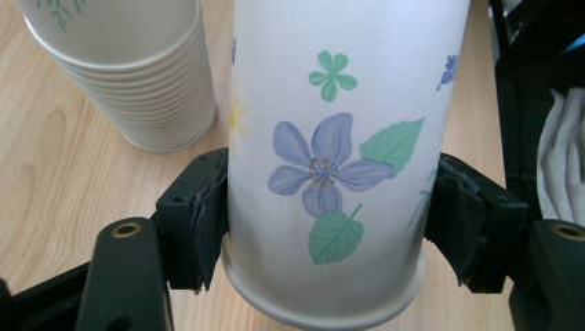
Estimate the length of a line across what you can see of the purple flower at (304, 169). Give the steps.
Actual size ≈ 1.9 cm
Edge pixels: (273, 191), (350, 139)
Apparent size = √((350 - 273)² + (191 - 139)²) = 93 px
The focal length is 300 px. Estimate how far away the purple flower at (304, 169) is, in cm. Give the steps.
Distance from the camera = focal length × actual size / apparent size = 300 × 1.9 / 93 = 6.1 cm
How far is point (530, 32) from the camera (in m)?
0.372
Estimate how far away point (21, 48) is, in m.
0.223
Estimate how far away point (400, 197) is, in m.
0.065
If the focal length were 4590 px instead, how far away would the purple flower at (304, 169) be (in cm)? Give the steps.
Distance from the camera = focal length × actual size / apparent size = 4590 × 1.9 / 93 = 93.8 cm
